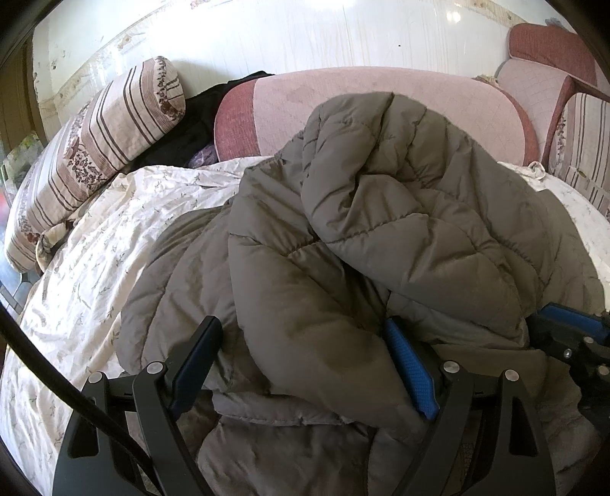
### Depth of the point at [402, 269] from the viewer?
That's 9.3 cm.

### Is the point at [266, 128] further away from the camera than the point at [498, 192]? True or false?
true

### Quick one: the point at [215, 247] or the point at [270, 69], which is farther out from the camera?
It would be the point at [270, 69].

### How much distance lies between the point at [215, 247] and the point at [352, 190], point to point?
About 10.4 cm.

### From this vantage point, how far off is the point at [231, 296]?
Close to 12.3 cm.

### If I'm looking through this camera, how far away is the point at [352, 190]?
Close to 11.0 cm.

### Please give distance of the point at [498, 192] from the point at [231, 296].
I get 19.1 cm.

